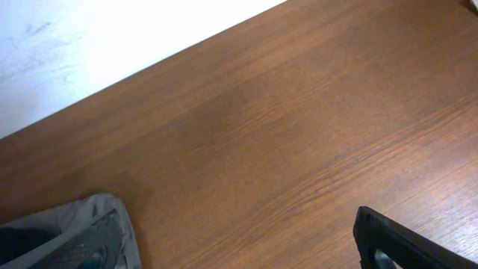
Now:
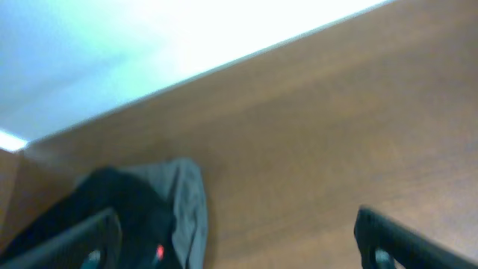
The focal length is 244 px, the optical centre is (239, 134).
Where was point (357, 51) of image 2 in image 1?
[270, 54]
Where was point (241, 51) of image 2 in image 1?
[152, 59]
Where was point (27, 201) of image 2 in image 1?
out of view
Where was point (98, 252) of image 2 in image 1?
on the gripper
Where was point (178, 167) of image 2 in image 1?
[95, 203]
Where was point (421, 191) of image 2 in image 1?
[334, 188]
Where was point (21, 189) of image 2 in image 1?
out of view
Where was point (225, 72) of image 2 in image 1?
[138, 83]
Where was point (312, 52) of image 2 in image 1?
[228, 56]
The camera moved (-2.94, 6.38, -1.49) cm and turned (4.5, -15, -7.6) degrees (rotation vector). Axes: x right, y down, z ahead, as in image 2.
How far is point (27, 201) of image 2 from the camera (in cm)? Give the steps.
Same point in image 1: out of view, so can't triangulate
Depth ~ 56.3 cm
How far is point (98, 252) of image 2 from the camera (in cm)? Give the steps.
Same point in image 1: it moves with the camera, so can't triangulate
Depth ~ 8.1 cm
